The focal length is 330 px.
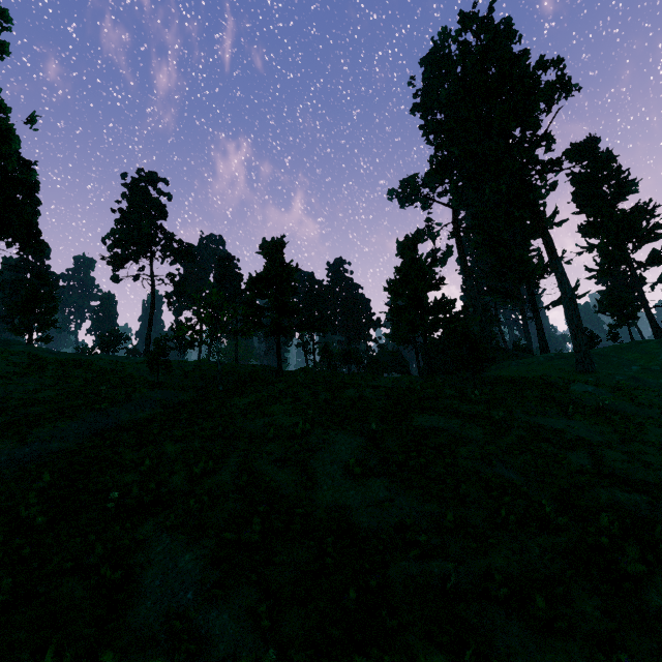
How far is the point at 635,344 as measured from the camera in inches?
1775

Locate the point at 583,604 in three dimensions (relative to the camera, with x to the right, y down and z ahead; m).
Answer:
(5.21, 5.64, 6.82)

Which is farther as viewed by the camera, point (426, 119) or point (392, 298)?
point (426, 119)

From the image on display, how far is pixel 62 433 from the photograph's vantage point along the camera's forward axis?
13.9m

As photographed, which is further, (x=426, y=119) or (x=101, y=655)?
(x=426, y=119)

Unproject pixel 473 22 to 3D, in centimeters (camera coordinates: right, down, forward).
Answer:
(1751, -3801, 4075)

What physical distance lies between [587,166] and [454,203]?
35.3 m

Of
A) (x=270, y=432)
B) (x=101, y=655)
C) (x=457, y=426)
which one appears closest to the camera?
(x=101, y=655)

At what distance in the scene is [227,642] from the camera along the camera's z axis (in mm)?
5723

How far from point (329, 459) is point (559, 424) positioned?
13.6 metres

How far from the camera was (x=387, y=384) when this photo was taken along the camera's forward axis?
980 inches

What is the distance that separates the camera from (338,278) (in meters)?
72.9

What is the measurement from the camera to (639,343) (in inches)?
1772

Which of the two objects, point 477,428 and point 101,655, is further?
point 477,428

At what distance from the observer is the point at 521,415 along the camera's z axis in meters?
18.0

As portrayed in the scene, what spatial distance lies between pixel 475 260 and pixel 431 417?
71.2 metres

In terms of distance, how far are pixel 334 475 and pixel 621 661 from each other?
23.9 ft

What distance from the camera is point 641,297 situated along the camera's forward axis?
2100 inches

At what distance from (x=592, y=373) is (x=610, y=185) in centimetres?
4679

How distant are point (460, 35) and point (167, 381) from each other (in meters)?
57.0

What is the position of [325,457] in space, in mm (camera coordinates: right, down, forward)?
(-205, 4561, 11914)

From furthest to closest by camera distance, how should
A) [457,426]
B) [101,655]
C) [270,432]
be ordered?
[457,426]
[270,432]
[101,655]

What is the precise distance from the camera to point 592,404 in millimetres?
23531
